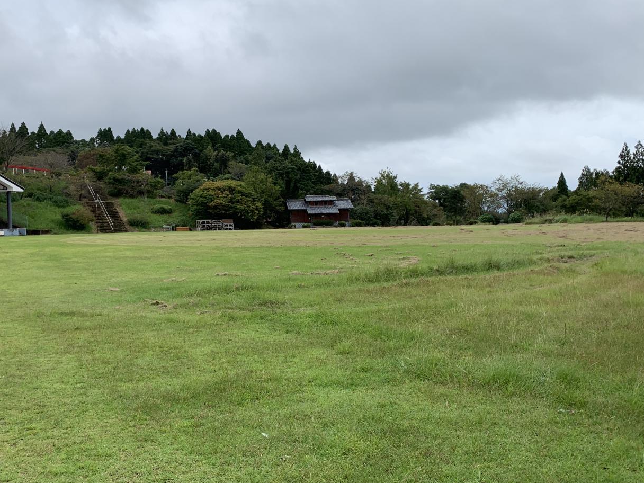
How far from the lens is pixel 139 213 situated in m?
55.7

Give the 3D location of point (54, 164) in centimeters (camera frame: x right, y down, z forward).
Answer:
(-3366, -970, 6724)

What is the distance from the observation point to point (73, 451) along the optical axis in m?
3.47

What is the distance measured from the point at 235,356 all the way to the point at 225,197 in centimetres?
5189

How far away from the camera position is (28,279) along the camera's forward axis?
1229cm

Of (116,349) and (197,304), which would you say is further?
(197,304)

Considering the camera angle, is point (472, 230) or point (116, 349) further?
point (472, 230)

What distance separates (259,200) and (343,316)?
5423cm

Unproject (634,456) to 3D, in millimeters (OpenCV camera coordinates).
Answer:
(1950, 1351, 3617)

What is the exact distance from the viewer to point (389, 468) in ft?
11.0

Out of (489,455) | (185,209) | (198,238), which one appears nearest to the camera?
(489,455)

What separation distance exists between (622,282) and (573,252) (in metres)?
7.84

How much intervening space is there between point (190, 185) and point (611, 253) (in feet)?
165

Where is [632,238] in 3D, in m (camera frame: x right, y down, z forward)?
(12.68, -0.12, 23.88)

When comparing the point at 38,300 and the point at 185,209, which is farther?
the point at 185,209

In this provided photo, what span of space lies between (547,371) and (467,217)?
220 ft

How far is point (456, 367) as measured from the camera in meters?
5.30

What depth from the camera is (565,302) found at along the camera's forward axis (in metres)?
8.45

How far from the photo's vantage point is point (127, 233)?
43.6 meters

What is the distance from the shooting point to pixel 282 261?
16261 mm

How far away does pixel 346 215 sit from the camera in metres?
70.2

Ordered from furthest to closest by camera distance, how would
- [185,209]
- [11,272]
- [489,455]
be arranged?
[185,209] → [11,272] → [489,455]

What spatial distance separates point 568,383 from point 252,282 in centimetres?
707
